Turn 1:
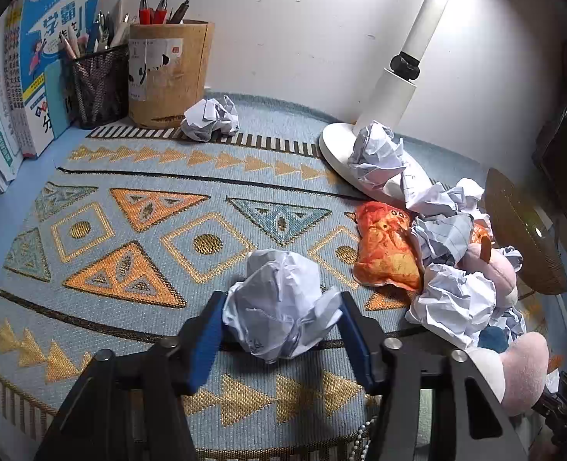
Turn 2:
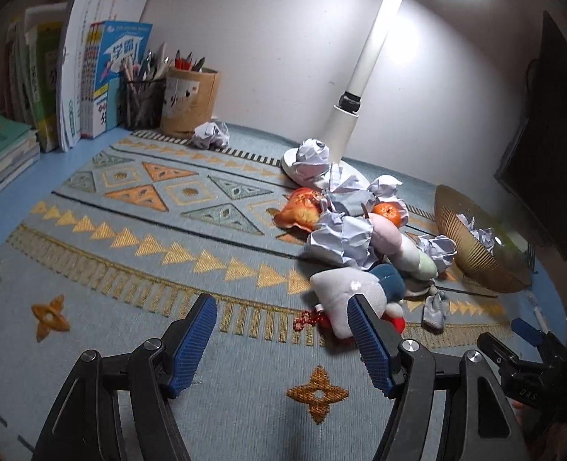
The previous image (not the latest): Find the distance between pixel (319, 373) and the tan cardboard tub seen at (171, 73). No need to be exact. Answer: 274 millimeters.
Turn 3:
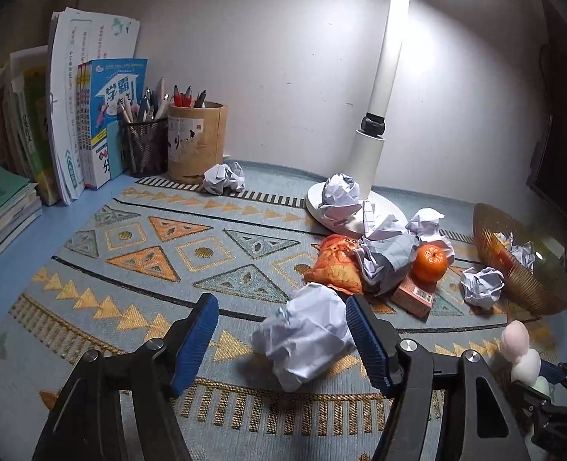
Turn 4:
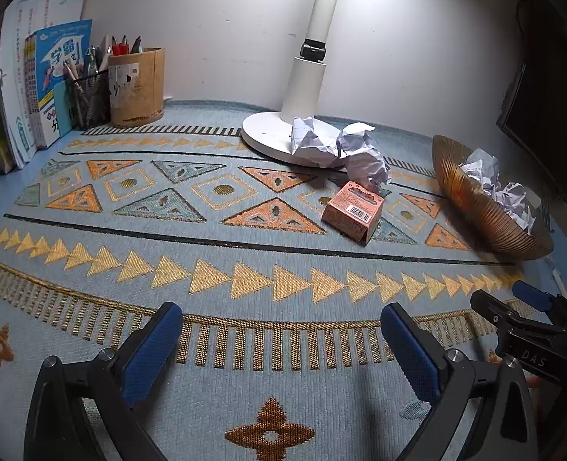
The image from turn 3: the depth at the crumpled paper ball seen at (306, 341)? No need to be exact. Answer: 108 millimeters.
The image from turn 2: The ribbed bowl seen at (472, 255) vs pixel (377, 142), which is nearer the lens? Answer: The ribbed bowl seen at (472, 255).
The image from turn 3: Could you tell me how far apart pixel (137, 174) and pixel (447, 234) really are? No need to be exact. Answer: 559 millimeters.
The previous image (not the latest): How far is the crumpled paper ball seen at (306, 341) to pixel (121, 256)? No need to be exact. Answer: 200 millimeters.
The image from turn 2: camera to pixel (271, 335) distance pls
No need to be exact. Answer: 159 millimeters.
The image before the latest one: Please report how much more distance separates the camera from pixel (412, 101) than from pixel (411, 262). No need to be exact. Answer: 136 millimeters.
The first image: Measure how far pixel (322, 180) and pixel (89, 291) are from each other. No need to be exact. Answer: 214 millimeters.
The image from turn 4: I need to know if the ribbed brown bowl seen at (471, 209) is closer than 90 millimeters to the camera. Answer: No.
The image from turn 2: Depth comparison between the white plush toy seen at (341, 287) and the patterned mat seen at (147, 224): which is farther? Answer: The patterned mat.
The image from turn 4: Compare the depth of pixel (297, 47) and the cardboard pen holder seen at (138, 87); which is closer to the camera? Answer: The cardboard pen holder seen at (138, 87).
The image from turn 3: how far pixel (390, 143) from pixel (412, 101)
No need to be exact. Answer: 94 millimeters.
